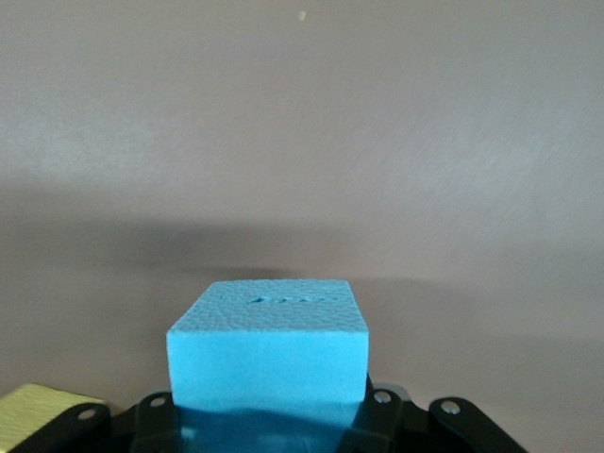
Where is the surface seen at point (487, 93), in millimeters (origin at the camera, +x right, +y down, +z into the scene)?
(111, -81, 219)

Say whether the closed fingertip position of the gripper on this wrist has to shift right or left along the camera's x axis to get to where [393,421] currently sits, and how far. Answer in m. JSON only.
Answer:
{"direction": "right", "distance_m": 0.036}

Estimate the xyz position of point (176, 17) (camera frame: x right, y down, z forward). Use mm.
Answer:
(-83, -137, 235)

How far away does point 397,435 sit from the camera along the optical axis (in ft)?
0.318

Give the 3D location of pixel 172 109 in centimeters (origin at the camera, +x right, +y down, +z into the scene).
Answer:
(-8.7, -7.8, 23.9)

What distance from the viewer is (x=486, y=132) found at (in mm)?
221

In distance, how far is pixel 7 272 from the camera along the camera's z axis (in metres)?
0.257

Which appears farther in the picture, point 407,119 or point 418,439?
point 407,119

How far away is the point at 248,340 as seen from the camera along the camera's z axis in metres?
0.104

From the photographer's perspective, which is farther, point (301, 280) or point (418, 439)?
point (301, 280)

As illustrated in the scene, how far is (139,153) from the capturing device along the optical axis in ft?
0.797

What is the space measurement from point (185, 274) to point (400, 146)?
6.38 inches

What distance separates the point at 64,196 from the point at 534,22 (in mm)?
320

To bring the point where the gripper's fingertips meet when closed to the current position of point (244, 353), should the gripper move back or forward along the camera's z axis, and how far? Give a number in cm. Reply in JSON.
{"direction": "back", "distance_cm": 5.9}

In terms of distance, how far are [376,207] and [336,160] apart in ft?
0.126

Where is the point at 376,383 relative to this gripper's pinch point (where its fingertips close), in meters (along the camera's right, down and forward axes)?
(0.058, 0.042, 0.073)

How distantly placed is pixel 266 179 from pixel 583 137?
19.3 centimetres

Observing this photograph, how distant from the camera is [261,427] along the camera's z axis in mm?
109

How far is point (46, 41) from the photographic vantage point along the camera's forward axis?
0.245 meters

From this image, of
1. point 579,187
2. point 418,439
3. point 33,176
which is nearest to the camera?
point 418,439

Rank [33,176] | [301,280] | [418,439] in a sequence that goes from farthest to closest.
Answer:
[33,176] → [301,280] → [418,439]

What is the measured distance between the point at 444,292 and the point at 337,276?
2.66 inches

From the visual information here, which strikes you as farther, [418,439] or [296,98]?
[296,98]

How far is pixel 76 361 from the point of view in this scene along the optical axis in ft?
0.836

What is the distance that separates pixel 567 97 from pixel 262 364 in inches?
9.15

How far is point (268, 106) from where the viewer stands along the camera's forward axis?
9.16 inches

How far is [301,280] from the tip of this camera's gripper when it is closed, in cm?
3.7
